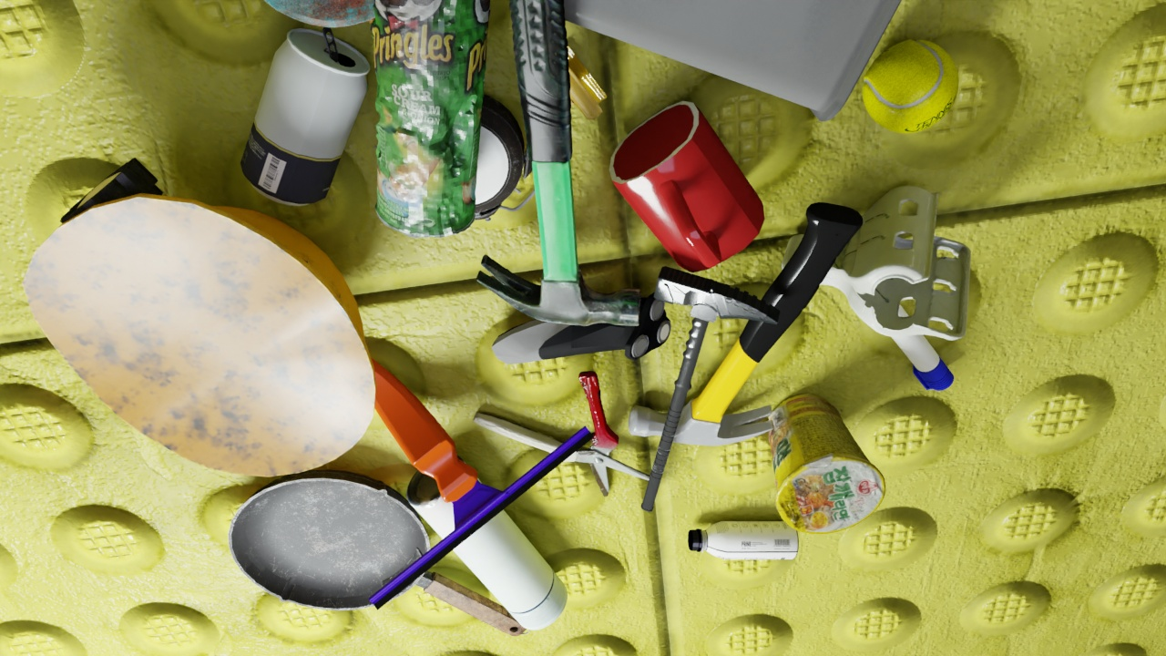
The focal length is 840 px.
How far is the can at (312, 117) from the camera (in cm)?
59.8
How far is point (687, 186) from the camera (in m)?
0.585
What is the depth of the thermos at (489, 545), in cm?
87.4
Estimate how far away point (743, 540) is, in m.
0.889
